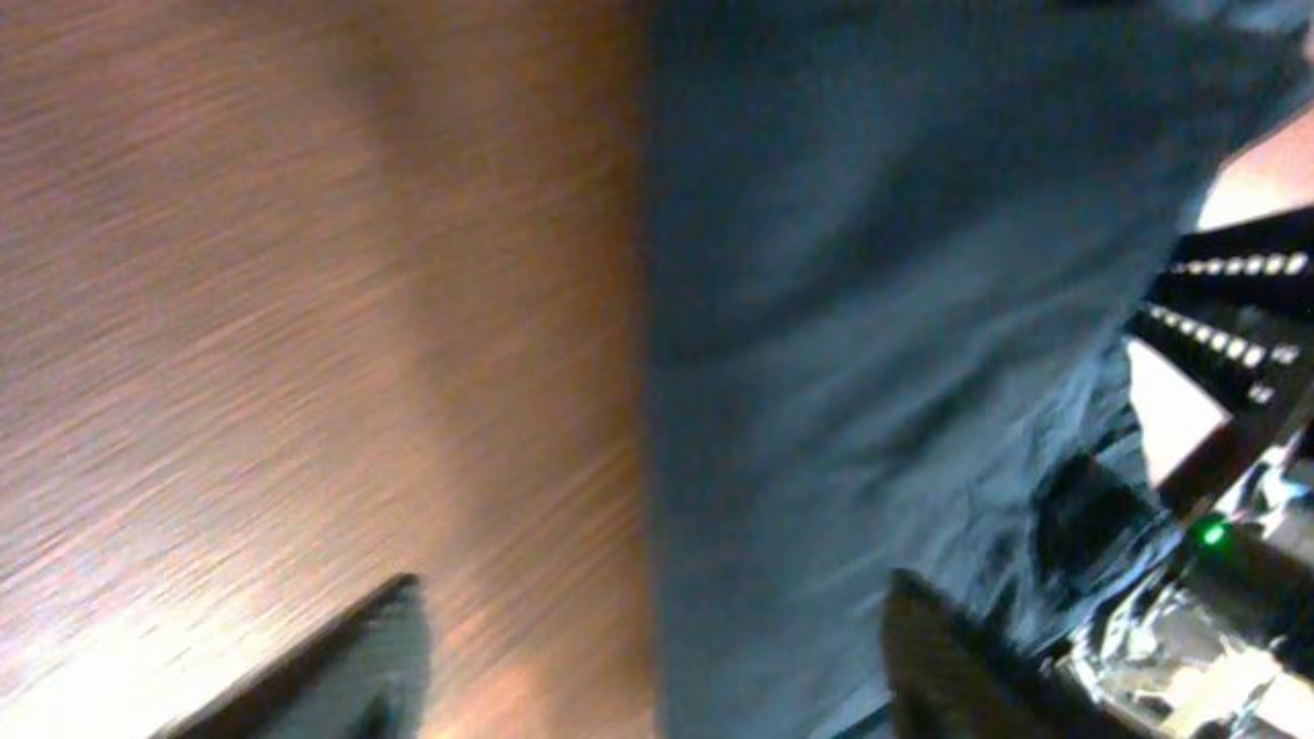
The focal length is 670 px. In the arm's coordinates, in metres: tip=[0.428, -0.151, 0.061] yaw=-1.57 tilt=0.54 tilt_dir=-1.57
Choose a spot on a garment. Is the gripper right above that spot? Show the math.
Garment: at (933, 161)
Spot straight below the gripper: (494, 399)
Gap right in the picture ≈ 0.119 m
Gap up in the picture ≈ 0.046 m
Picture right, in the arm's axes = (cos(yaw), sin(yaw)) = (cos(-1.57), sin(-1.57)) = (0.001, -1.000)
Picture up, in the arm's axes = (-sin(yaw), cos(yaw)) = (1.000, 0.001)
Move = gap right · picture right + gap up · picture up = 0.119 · (0.001, -1.000) + 0.046 · (1.000, 0.001) = (0.046, -0.119) m
Target = tip + move = (0.428, -0.151) + (0.046, -0.119) = (0.474, -0.270) m
Length of the move = √(0.046² + (-0.119)²) = 0.128 m
Lined up (within 0.02 m)? 0.128 ≥ 0.02, so no
